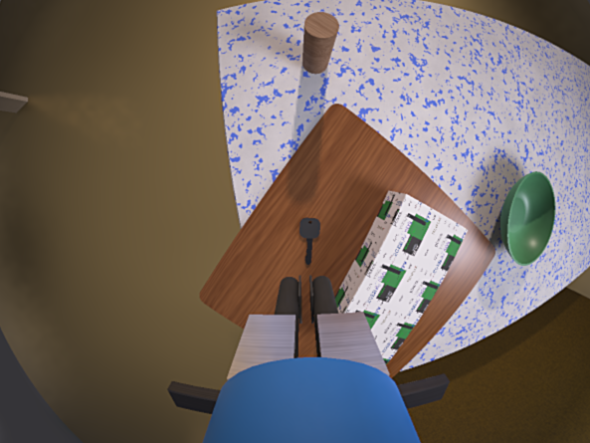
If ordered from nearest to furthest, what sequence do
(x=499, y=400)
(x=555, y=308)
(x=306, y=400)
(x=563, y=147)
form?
1. (x=306, y=400)
2. (x=563, y=147)
3. (x=499, y=400)
4. (x=555, y=308)

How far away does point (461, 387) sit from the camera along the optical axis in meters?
0.476

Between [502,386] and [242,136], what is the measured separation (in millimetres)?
893

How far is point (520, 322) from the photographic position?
593mm

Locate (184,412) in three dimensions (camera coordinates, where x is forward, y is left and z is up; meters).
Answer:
(1.195, 0.774, -1.330)

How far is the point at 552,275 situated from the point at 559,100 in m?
0.375

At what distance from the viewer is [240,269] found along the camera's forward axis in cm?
28.9

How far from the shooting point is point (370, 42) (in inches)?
9.23

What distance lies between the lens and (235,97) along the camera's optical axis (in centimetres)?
25.2

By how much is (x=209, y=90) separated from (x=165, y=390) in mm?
1727

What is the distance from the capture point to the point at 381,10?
0.731 ft

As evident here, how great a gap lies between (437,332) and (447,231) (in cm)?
19.5

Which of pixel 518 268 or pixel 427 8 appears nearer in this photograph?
pixel 427 8

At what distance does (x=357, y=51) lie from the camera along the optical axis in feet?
0.780

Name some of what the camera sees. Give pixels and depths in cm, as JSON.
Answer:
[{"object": "bowl", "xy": [528, 218], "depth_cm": 26.8}, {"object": "key", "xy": [309, 234], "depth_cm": 27.7}, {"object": "box", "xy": [399, 269], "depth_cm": 23.6}, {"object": "cylinder", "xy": [318, 41], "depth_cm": 17.0}]

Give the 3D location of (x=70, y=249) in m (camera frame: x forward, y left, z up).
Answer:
(0.978, 1.311, -0.188)

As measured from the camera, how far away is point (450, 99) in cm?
24.6

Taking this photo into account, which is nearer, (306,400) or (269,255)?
(306,400)
